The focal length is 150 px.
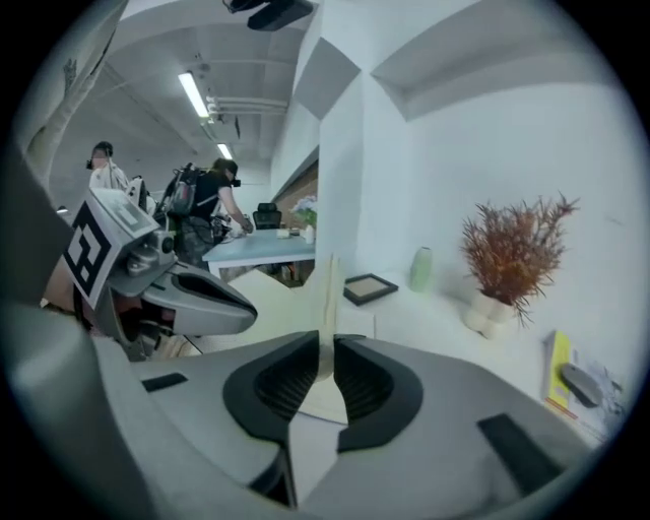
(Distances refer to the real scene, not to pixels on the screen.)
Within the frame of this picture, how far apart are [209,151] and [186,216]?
421.7cm

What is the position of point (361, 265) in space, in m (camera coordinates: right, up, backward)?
(0.113, -0.024, -0.483)

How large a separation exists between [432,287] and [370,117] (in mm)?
554

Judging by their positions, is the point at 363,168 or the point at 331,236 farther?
the point at 331,236

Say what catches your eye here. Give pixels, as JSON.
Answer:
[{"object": "dried reddish plant", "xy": [513, 255]}, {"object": "yellow card", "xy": [556, 364]}, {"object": "raised cream page", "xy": [327, 296]}]

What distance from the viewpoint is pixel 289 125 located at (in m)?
1.635

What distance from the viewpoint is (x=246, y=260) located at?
2.570 ft

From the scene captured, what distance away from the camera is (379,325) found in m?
0.272

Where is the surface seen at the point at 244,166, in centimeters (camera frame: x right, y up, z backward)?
(-254.8, 288.4, -406.6)

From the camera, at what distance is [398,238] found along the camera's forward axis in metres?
0.512

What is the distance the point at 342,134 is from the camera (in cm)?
47.5

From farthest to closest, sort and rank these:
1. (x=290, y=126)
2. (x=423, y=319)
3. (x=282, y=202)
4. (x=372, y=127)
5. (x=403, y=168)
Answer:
(x=282, y=202)
(x=290, y=126)
(x=403, y=168)
(x=372, y=127)
(x=423, y=319)

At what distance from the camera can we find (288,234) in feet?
3.968

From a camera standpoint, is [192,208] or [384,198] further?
[192,208]

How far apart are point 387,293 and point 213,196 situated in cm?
115.8

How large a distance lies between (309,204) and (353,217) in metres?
0.543

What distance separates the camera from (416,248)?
1.523 feet

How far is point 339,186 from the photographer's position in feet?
1.752
